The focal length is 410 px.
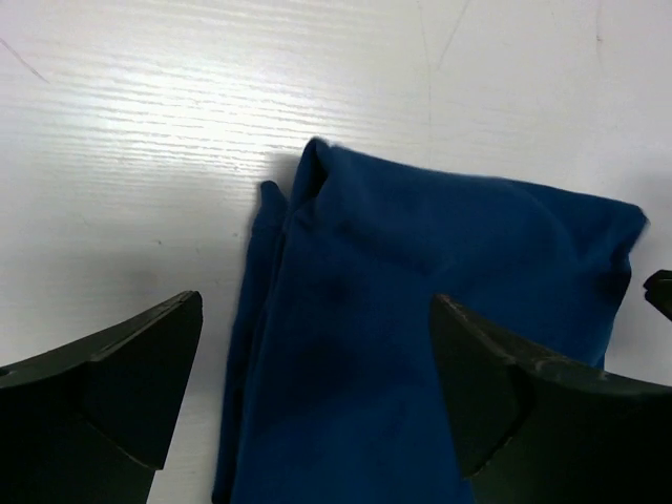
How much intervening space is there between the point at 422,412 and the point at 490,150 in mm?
171

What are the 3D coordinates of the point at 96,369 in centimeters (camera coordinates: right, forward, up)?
(-4.8, 8.4, -2.3)

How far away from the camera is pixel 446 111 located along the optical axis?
240mm

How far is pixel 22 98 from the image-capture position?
0.178 m

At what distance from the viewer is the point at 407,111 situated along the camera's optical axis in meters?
0.233

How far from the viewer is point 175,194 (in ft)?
0.671

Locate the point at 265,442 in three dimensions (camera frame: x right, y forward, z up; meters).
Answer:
(-0.036, 0.234, -0.106)

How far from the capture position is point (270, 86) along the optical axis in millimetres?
208

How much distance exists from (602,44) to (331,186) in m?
0.211

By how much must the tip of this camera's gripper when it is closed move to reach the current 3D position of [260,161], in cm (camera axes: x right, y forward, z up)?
(-2.9, 6.4, 6.6)

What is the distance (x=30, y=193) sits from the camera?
18.6cm

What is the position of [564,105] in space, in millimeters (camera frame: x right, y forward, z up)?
(153, 264, 98)

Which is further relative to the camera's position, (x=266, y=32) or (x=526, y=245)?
(x=526, y=245)

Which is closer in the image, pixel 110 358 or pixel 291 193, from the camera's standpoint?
pixel 110 358

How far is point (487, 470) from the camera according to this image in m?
0.095

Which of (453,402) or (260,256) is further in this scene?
(260,256)

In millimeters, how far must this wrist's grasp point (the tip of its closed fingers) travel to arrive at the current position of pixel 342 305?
84

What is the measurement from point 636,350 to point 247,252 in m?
0.322

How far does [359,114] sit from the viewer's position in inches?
8.85

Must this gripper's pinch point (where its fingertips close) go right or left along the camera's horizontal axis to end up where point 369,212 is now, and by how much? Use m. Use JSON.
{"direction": "right", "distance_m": 0.027}

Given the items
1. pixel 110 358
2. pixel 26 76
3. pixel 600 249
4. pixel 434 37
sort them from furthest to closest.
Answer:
pixel 600 249, pixel 434 37, pixel 26 76, pixel 110 358

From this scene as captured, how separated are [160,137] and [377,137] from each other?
4.47 inches

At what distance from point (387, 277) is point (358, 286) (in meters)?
0.018

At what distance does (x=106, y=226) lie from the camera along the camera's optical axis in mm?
198

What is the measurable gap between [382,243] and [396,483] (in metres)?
0.166

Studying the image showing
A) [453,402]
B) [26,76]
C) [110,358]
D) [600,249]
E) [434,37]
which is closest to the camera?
[110,358]

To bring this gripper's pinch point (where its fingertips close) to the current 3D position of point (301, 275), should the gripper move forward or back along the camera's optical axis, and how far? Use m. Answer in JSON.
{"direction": "forward", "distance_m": 0.070}
